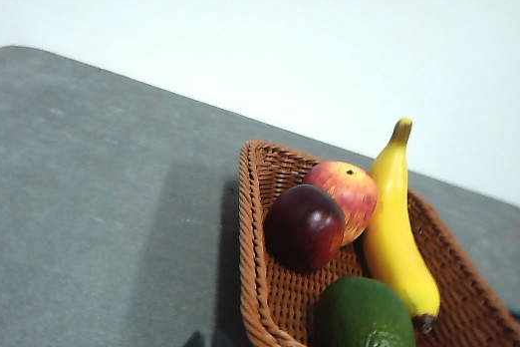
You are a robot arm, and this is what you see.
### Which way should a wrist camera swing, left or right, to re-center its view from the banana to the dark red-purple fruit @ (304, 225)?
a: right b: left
b: left

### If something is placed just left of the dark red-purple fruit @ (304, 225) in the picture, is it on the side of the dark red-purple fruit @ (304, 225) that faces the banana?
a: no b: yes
a: no

